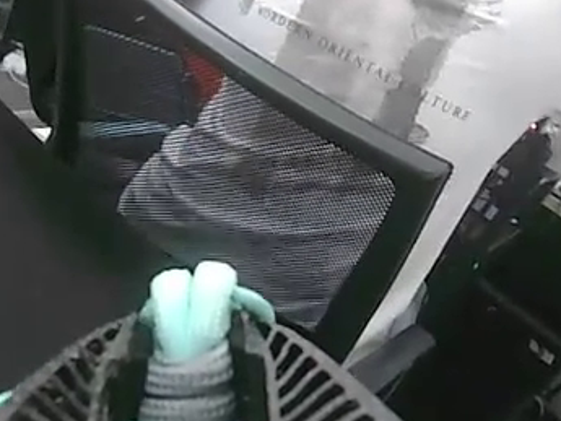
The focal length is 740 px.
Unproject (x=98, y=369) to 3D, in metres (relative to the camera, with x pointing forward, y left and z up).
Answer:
(0.104, 0.026, -0.023)

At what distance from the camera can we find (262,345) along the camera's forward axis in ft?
0.371

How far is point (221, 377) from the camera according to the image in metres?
0.113

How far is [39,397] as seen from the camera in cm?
9.7

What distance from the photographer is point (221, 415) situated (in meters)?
0.113

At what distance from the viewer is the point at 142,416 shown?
0.112 meters

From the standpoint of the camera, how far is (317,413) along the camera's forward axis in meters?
0.098

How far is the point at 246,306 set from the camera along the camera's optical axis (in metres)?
0.122

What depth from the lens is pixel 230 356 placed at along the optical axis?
0.381ft

